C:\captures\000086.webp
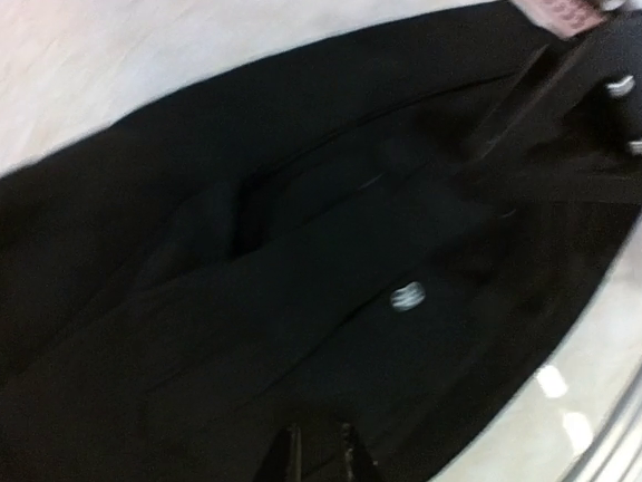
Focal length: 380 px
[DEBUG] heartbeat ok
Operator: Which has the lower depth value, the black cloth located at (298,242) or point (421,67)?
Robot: The black cloth located at (298,242).
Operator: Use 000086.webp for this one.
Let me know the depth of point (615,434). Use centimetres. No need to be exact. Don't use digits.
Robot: Twenty centimetres.
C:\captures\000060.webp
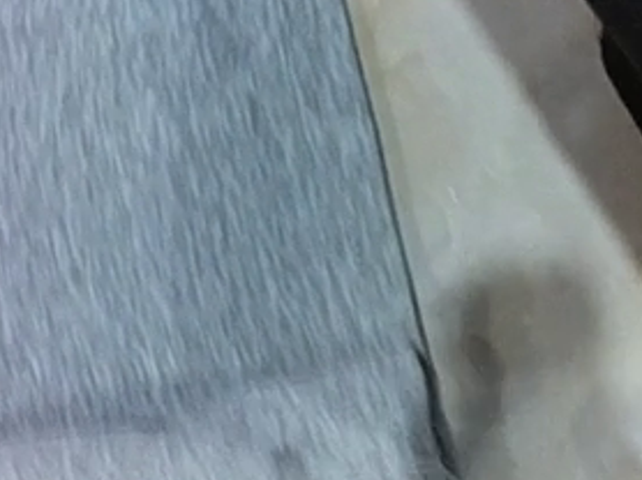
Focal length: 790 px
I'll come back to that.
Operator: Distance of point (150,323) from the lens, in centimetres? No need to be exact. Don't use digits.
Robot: Nineteen centimetres.
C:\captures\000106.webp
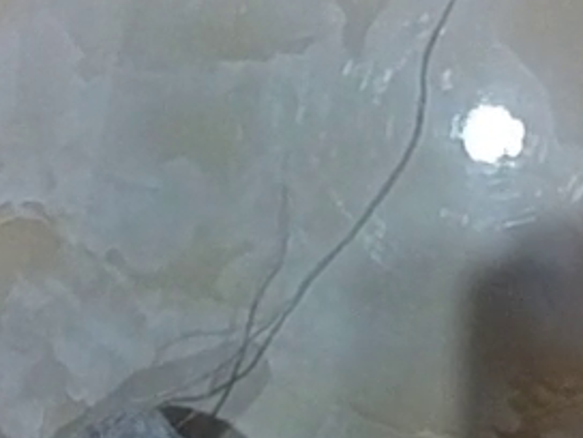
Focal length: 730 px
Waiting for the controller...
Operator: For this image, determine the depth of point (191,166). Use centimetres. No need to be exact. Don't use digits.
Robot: Eleven centimetres.
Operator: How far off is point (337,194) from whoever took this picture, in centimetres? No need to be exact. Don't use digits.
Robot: Ten centimetres.
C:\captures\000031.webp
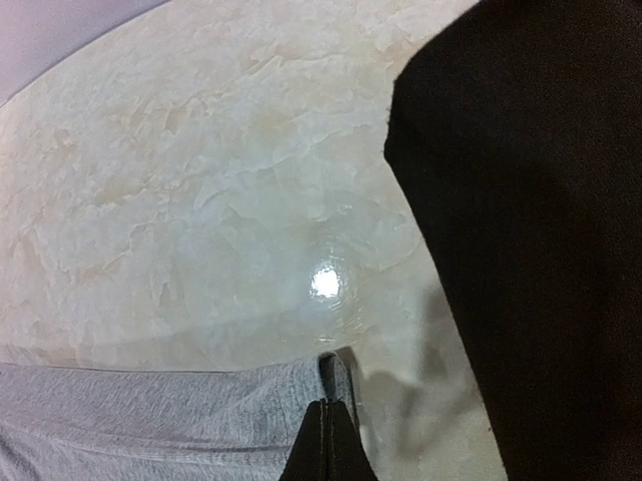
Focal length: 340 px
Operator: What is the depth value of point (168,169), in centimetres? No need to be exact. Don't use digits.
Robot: Twenty centimetres.
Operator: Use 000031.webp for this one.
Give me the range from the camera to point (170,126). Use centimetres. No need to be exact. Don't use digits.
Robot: Twenty centimetres.
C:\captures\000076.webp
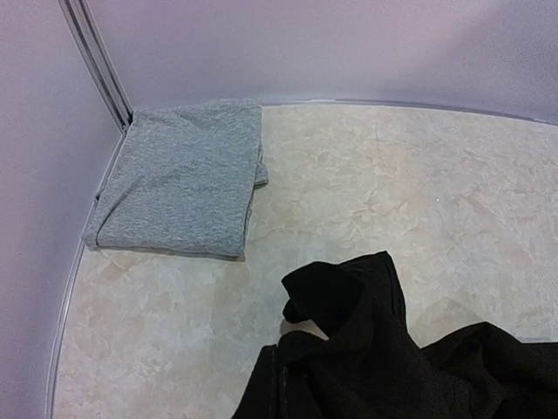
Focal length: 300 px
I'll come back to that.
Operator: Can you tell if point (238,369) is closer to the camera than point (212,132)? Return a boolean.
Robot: True
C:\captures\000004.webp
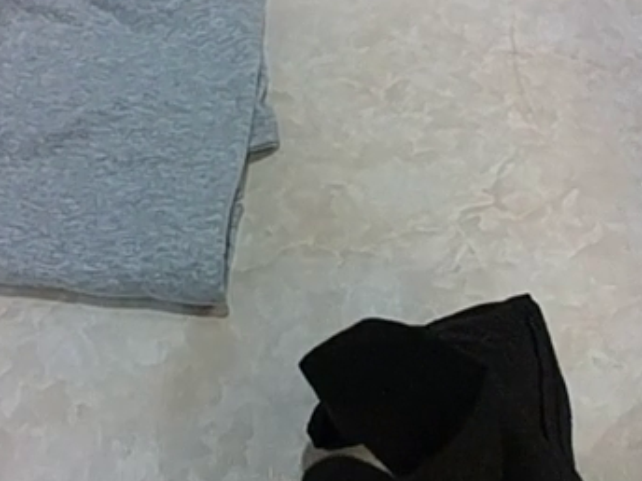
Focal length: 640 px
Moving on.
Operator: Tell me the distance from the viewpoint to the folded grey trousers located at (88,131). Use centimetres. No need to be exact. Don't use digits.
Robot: Thirty-seven centimetres.
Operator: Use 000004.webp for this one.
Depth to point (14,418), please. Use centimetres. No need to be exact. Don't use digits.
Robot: Thirty-one centimetres.
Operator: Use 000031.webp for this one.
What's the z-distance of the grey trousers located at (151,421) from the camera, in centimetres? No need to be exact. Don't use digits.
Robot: Seventeen centimetres.
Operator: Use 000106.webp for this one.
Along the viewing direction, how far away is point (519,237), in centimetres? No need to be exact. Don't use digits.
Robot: Nine centimetres.
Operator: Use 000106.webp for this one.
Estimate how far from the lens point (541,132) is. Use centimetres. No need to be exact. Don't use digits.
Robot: Nine centimetres.
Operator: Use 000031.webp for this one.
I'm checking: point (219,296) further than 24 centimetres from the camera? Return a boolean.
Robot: False
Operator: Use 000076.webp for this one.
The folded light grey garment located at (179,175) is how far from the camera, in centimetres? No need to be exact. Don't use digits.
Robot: Thirty-eight centimetres.
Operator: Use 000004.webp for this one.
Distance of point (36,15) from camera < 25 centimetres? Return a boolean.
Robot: False
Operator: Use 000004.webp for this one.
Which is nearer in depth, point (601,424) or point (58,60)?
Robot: Point (601,424).
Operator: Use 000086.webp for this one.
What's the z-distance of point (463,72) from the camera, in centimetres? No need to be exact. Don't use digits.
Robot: Twenty-seven centimetres.
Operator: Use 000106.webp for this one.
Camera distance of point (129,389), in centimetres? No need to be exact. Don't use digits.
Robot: Eleven centimetres.
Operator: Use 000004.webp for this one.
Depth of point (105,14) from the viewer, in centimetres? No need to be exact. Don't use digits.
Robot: Forty-three centimetres.
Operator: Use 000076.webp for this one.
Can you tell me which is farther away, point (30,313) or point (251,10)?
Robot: Point (251,10).
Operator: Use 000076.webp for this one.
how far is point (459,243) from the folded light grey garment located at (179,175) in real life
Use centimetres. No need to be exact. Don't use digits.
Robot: Thirty-eight centimetres.
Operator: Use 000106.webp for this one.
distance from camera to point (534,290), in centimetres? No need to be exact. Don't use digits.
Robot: Nine centimetres.
